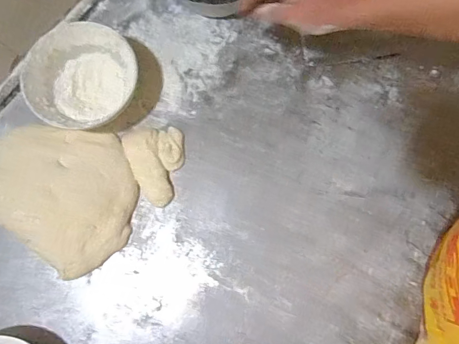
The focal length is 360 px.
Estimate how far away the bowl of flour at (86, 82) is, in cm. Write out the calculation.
Edge pixels: (19, 75), (138, 75)
Actual size ~ 19.2 cm
Apparent size = 138 - 19 = 119 px
Distance from the camera = focal length * actual size / apparent size = 360 * 19.2 / 119 = 58.1 cm
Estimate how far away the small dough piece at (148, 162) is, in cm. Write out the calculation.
Edge pixels: (154, 128), (154, 206)
Actual size ~ 12.6 cm
Apparent size = 206 - 128 = 78 px
Distance from the camera = focal length * actual size / apparent size = 360 * 12.6 / 78 = 58.2 cm
